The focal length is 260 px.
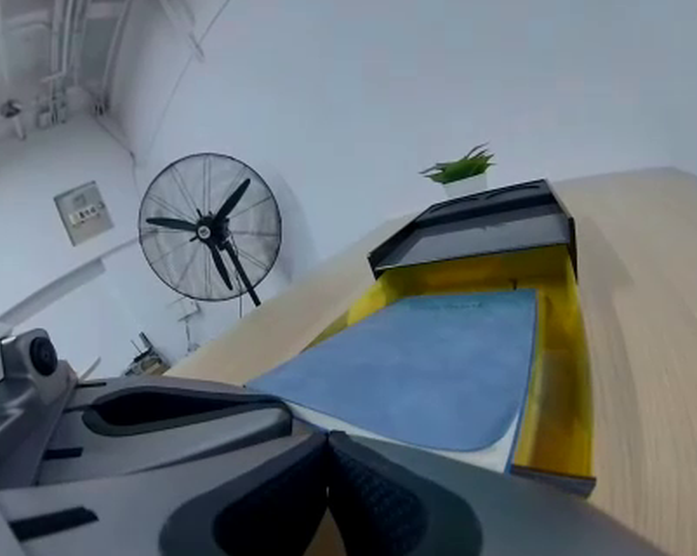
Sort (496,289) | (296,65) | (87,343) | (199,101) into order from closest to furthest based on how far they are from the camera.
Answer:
(496,289)
(296,65)
(199,101)
(87,343)

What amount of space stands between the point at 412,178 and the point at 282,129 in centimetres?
65.1

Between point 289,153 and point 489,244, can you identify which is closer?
point 489,244

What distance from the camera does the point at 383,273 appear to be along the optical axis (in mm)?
301

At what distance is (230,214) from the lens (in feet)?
4.158

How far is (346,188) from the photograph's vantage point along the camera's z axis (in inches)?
43.56

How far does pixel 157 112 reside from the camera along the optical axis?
5.202 ft

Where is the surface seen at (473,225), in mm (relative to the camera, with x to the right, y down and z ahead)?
(159, -69, 320)

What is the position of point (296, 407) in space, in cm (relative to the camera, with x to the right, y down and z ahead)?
(-2.7, 6.7, 12.5)

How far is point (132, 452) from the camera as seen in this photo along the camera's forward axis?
6.2 cm

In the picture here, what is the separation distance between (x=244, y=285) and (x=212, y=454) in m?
1.414

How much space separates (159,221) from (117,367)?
191.9cm

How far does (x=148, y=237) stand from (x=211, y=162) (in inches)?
19.91

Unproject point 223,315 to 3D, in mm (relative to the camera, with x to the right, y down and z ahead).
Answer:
(-1221, 352, 2392)

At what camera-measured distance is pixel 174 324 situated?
2.454m

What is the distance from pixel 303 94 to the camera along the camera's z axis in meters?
0.998

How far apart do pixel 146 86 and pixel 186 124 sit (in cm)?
70.6

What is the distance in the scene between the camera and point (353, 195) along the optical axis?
1.103 m

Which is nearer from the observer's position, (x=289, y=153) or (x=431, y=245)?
(x=431, y=245)

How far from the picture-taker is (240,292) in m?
1.377

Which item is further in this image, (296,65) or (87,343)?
(87,343)

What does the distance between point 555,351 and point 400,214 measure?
92.4cm

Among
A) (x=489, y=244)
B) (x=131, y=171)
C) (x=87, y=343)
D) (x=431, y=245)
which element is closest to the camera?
(x=489, y=244)
